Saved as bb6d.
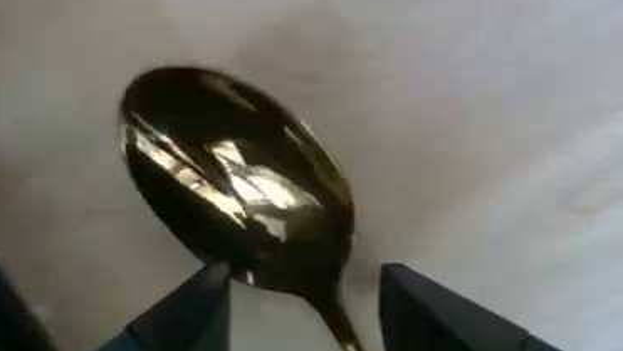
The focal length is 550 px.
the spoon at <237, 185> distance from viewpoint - 0.10 metres.
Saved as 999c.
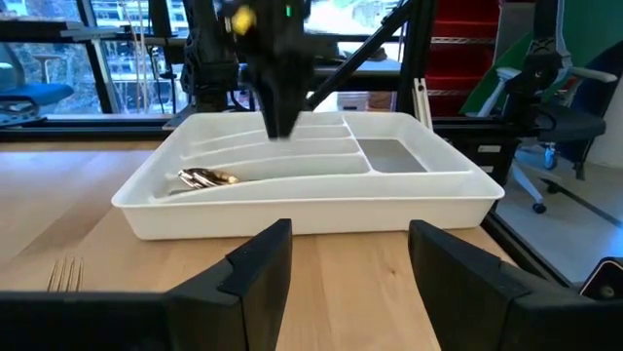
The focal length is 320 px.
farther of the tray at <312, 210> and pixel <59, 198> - Pixel <59, 198>.
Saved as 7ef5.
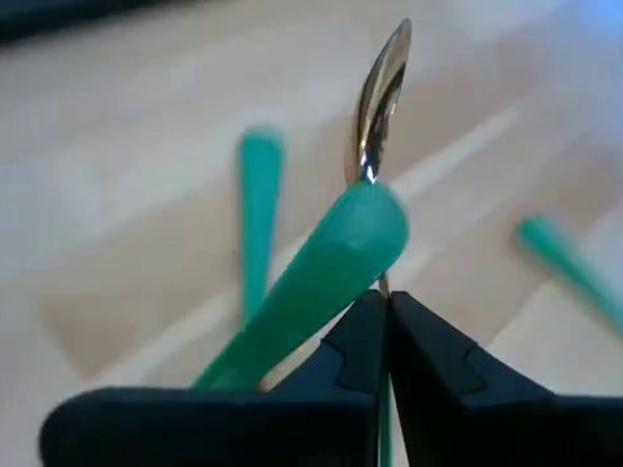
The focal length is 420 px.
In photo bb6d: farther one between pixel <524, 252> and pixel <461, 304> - Pixel <524, 252>.
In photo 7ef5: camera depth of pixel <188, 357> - 0.17 metres.
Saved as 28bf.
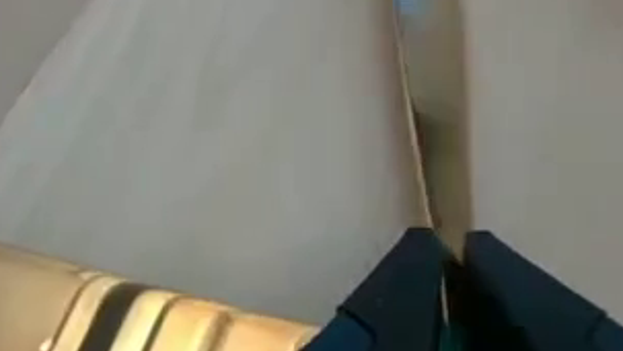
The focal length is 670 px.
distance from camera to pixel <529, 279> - 0.08 metres.
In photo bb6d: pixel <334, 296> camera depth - 0.11 metres.
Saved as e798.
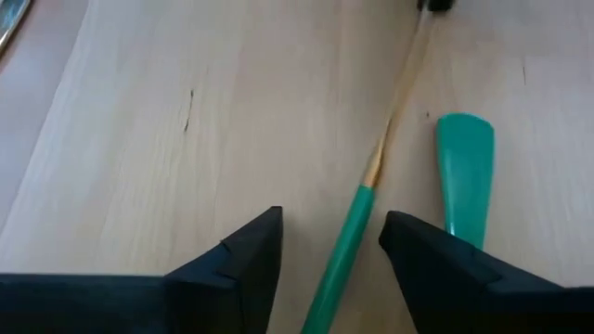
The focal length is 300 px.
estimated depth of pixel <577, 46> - 0.11 metres.
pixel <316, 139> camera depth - 0.11 metres.
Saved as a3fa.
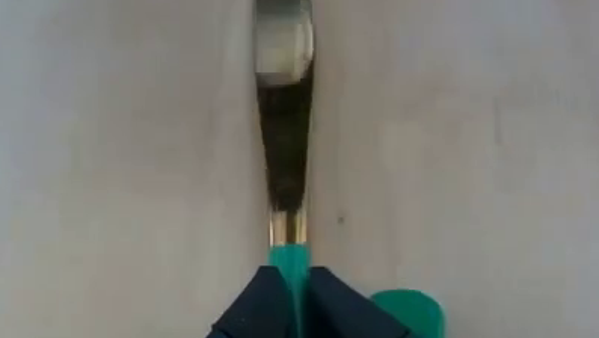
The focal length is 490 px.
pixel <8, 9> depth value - 0.14 metres.
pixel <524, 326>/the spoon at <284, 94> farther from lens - The spoon at <284, 94>.
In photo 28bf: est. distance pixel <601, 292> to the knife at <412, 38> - 0.06 metres.
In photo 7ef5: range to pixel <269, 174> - 0.21 metres.
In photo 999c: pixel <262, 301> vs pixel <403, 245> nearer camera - Pixel <262, 301>.
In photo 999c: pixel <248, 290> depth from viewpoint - 0.06 metres.
